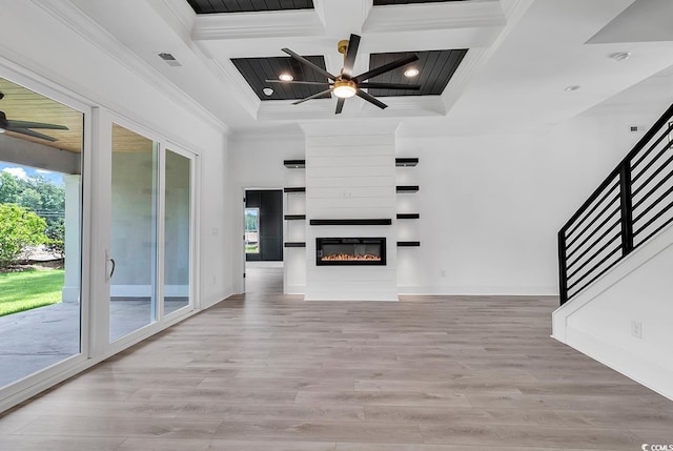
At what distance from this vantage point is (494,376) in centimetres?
264

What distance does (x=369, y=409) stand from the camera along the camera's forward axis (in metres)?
2.15

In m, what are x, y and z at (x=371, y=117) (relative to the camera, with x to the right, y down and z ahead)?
(0.55, -1.69, 5.22)

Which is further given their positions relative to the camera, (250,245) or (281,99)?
(250,245)

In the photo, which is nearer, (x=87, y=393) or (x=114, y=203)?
(x=87, y=393)

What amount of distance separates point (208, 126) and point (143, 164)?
179cm

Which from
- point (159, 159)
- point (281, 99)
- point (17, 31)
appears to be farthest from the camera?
point (281, 99)

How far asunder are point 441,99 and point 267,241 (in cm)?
852

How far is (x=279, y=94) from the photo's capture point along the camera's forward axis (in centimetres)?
508

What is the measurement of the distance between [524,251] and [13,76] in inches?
272

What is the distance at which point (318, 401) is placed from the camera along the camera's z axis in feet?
7.43

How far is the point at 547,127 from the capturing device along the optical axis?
18.9 feet

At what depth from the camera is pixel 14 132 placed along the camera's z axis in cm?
230

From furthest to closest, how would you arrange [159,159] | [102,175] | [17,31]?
[159,159] → [102,175] → [17,31]

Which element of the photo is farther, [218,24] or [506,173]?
[506,173]

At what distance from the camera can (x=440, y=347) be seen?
333cm

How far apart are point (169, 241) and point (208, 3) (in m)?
2.70

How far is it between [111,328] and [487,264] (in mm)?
5697

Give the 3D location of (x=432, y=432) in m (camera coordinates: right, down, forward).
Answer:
(0.55, 1.18, 1.91)

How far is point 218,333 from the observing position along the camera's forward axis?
3.80 m

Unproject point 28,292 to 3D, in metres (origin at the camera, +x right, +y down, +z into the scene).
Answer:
(-2.24, 0.49, 2.44)

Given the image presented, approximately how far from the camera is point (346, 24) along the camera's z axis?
3.05m

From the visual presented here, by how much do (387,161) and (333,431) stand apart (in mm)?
4588
